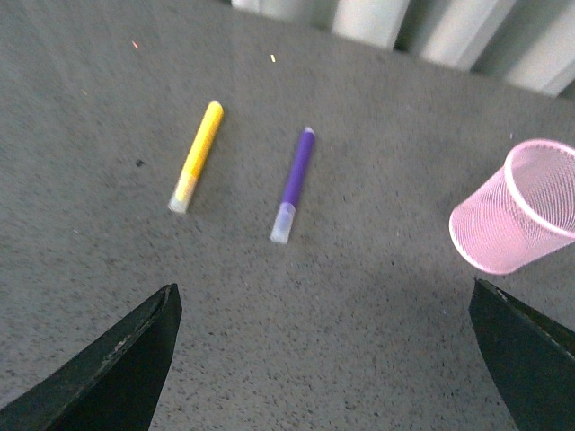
With the camera's rightward direction counted as positive, is the sideways correction the gripper needs to line up with the pink cup negative or positive?
Positive.
Seen from the wrist camera, if the pink cup were carried over to a box held by the gripper, which way would the pink cup move, left or right?
Left.
